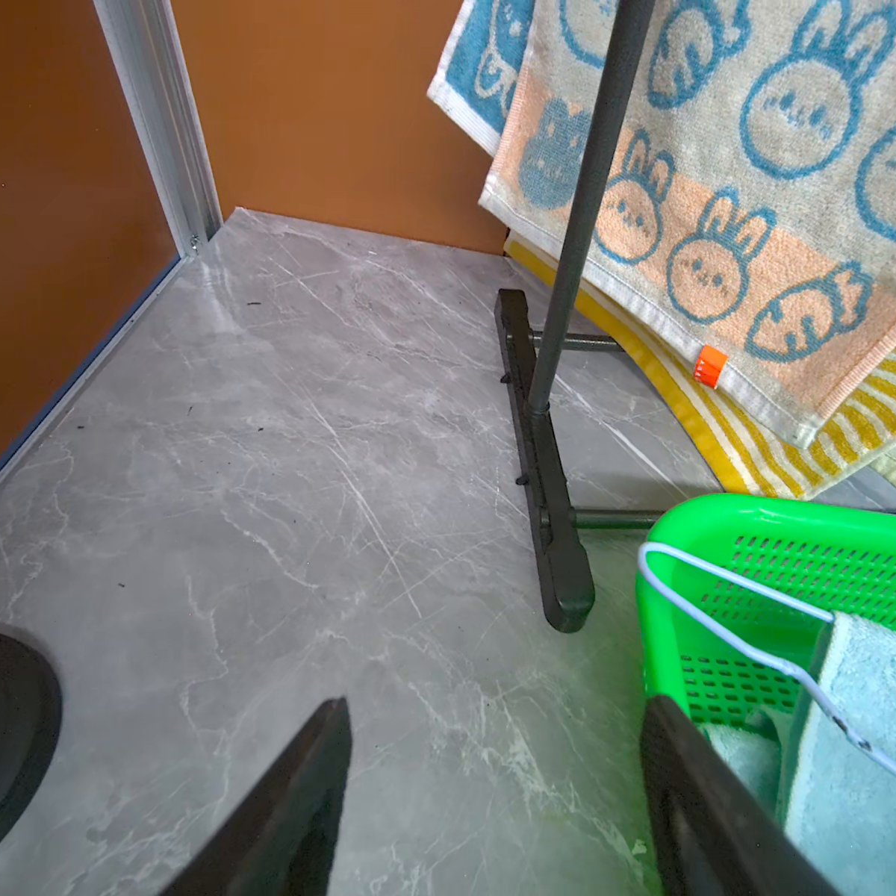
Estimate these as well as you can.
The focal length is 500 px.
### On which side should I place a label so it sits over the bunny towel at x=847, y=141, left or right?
right

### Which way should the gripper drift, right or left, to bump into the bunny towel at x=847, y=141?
right

